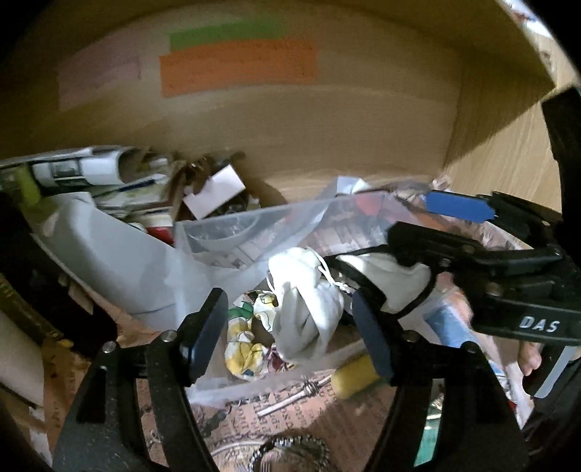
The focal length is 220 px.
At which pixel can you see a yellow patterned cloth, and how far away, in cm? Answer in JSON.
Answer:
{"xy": [247, 338], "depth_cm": 17.6}

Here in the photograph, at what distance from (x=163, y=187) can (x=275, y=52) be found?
8.49 inches

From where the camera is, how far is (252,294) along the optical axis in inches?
8.40

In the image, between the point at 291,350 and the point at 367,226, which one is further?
the point at 367,226

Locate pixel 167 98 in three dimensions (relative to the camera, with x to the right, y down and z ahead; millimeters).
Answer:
(-159, -175, 216)

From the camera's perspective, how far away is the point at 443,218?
0.355m

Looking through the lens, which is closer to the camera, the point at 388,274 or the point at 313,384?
the point at 313,384

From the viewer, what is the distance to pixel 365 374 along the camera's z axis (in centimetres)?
14.1

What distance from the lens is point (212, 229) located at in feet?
0.731

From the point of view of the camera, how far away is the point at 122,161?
18.3cm

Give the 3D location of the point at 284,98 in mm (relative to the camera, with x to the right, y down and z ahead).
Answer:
(-8, -184, 262)

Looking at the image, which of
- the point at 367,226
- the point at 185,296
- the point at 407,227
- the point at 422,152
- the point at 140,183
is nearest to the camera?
the point at 407,227

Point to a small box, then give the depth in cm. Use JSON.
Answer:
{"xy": [214, 189], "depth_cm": 24.7}

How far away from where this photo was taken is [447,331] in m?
0.192

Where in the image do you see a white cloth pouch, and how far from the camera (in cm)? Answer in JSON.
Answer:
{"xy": [309, 301], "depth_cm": 16.0}

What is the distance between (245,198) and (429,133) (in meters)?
0.367

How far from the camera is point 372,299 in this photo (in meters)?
0.101

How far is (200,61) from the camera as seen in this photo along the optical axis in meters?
0.198

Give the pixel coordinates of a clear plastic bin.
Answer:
[232, 232]

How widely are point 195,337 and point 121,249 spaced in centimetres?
17.0

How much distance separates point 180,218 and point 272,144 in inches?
6.44
